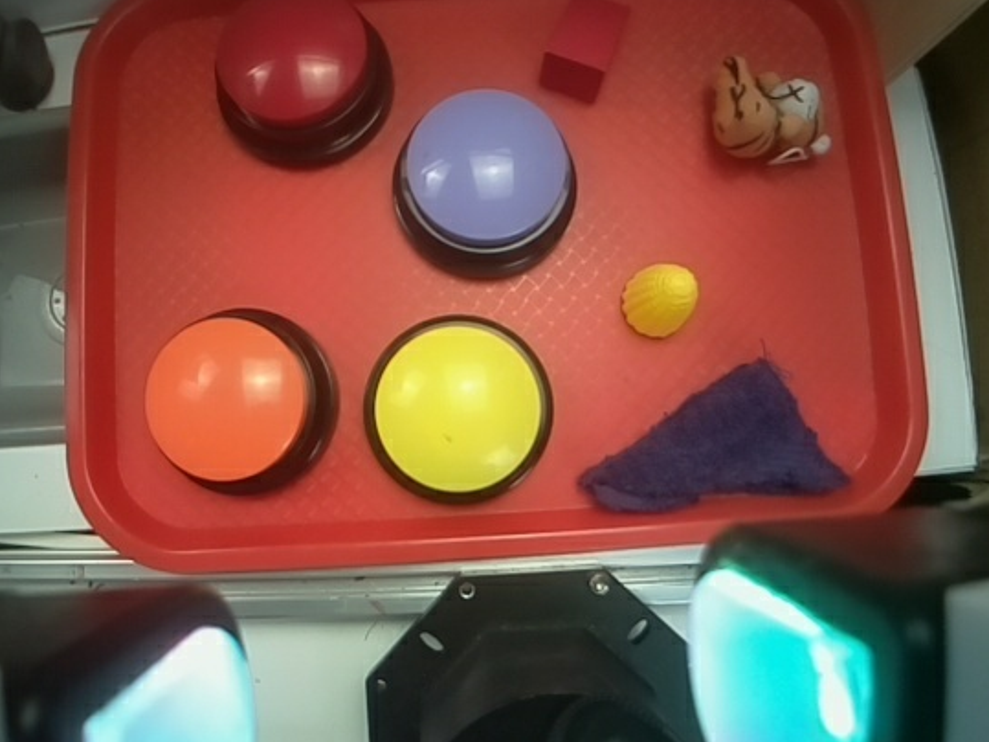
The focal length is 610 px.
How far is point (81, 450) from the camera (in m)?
0.30
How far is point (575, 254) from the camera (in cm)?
32.3
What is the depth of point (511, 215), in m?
0.29
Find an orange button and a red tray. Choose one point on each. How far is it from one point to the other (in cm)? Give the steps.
Orange button: pixel (230, 395), depth ≈ 27.4 cm
Red tray: pixel (189, 228), depth ≈ 32.4 cm
Difference in the image plane ≈ 10.2 cm
Depth difference = 32.4 − 27.4 = 5.0 cm
Straight-line distance = √(difference in the image plane² + depth difference²) = √(10.2² + 5.0²) = 11.4 cm
